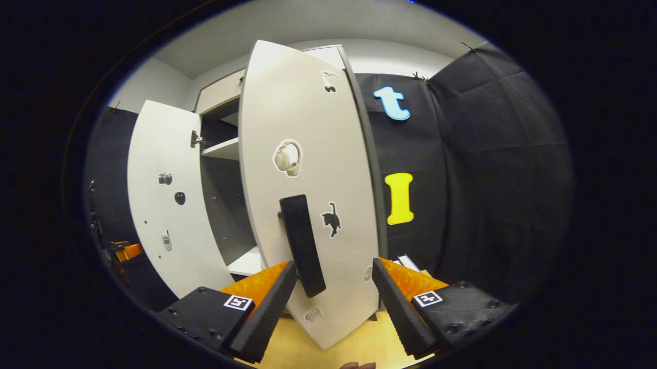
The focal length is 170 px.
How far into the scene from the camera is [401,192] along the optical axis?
874 mm

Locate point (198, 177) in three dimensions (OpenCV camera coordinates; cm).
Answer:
(-40.2, -3.9, 38.8)

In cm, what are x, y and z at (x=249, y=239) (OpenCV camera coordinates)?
(-35.0, 24.9, 62.5)

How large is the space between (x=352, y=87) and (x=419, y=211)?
84.5cm

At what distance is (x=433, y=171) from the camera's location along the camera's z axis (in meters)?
0.85

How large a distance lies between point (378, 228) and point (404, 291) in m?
0.29

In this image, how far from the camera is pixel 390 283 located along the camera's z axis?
0.298 feet

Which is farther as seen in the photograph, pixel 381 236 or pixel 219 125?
pixel 219 125

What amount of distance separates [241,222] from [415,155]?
977mm

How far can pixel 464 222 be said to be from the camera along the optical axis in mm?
699

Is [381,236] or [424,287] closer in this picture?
[424,287]

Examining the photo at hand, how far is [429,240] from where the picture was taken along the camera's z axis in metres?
0.88

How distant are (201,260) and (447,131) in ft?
4.40

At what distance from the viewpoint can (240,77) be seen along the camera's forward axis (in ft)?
1.18

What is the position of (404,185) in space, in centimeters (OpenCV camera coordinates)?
(42.3, -1.9, 87.0)

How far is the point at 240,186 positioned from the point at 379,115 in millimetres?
857

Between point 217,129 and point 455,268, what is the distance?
1.51 m

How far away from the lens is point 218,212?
18.56 inches

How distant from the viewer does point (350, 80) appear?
1.107ft

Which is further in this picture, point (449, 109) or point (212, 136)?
point (449, 109)

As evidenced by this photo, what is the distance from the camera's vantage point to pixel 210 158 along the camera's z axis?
18.12 inches

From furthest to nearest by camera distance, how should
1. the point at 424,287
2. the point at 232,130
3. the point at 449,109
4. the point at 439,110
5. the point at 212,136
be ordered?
1. the point at 439,110
2. the point at 449,109
3. the point at 232,130
4. the point at 212,136
5. the point at 424,287

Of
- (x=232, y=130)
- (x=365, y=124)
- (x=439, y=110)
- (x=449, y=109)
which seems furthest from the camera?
(x=439, y=110)
